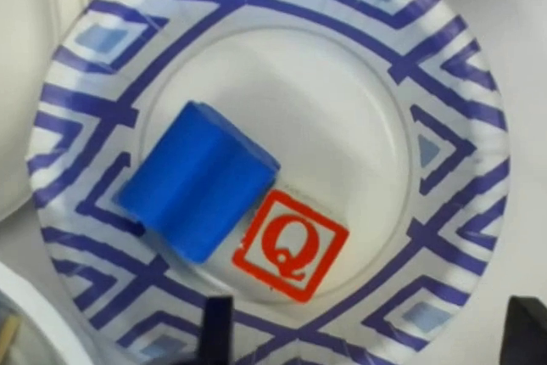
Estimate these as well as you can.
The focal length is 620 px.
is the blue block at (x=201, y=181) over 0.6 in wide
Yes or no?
yes
